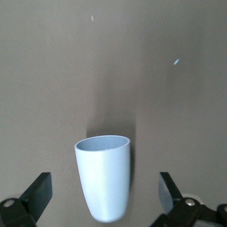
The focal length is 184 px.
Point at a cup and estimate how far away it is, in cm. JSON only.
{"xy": [102, 181], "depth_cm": 23.8}
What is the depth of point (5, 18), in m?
0.290
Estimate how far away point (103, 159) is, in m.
0.231
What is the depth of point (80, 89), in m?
0.296
